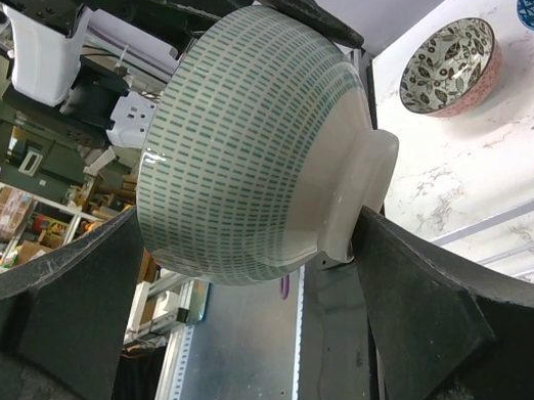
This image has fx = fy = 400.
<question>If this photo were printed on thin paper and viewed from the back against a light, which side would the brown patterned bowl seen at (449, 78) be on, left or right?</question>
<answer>left</answer>
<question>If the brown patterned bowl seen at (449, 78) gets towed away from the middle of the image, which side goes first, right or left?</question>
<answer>right</answer>
